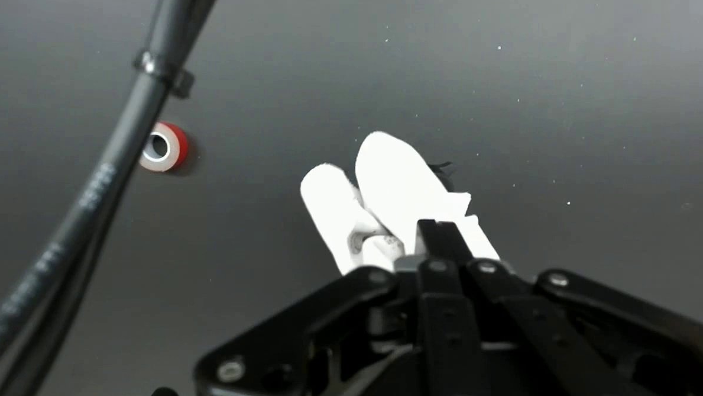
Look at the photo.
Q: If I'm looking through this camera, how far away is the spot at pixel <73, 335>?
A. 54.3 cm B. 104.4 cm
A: A
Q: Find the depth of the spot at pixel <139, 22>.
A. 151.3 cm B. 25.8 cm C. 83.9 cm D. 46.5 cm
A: D
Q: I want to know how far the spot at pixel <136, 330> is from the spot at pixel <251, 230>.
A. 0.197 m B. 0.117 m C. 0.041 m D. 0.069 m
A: A
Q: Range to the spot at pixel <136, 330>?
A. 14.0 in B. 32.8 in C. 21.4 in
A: C
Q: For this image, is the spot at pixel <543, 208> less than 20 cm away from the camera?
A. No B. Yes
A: A
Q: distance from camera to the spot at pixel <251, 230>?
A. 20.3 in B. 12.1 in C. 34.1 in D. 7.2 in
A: A
